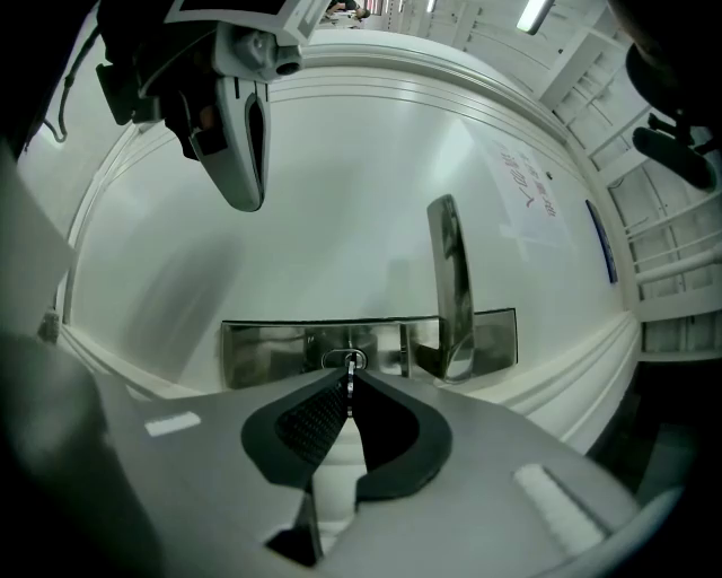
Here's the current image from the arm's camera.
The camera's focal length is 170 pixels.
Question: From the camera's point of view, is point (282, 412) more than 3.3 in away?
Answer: No.

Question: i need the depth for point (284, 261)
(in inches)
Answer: Roughly 6.5 in.

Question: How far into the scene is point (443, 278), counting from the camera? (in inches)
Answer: Roughly 4.2 in.

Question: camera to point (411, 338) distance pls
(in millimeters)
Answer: Roughly 143 mm.

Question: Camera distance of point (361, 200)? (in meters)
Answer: Roughly 0.185 m.

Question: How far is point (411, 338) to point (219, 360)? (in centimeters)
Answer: Roughly 18.8 cm.

